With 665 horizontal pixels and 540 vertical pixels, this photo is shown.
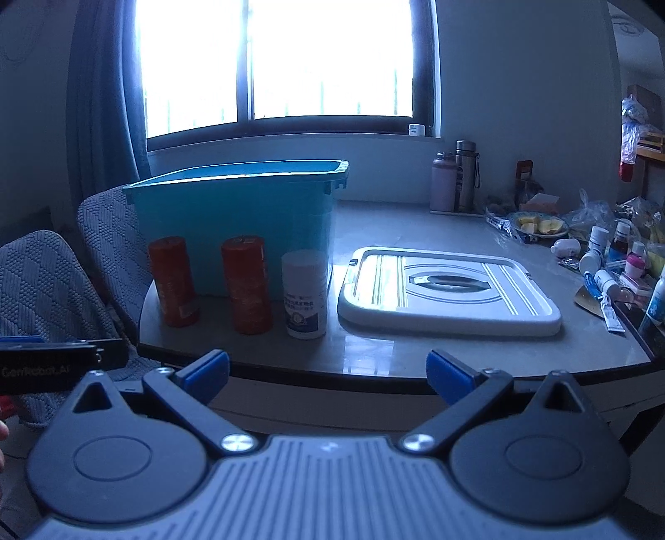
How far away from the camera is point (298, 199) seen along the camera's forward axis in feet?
1.127

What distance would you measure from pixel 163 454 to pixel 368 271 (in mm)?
450

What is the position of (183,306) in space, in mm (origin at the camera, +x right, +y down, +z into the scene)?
(-186, 33, 354)

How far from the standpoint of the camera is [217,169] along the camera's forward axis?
53.0cm

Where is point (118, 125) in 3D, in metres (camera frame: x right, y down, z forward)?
(-0.837, -0.603, 0.880)

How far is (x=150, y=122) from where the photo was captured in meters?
1.163

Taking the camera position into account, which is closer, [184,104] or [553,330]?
[553,330]

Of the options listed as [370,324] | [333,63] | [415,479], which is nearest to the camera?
[415,479]

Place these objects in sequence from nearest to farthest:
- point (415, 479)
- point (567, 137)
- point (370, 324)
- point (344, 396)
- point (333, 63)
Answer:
point (415, 479) → point (344, 396) → point (370, 324) → point (567, 137) → point (333, 63)

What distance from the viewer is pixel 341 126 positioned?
1.103 metres

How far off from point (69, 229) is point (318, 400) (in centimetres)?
144.4

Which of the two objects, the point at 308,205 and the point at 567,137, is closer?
the point at 308,205

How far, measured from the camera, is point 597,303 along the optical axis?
1.258 ft

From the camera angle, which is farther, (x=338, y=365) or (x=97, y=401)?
(x=338, y=365)

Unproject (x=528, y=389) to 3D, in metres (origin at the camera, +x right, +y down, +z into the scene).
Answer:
(0.059, 0.033, 0.074)

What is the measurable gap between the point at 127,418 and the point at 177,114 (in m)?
1.509

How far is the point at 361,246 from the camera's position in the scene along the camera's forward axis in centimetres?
63.0

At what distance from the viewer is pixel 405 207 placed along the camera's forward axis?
3.229 feet

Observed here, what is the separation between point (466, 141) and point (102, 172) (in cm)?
136.0

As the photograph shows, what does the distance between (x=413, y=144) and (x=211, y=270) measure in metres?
0.842

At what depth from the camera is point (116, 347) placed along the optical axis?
0.508 ft

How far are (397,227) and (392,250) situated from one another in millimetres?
234

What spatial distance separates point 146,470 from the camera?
4.1 centimetres
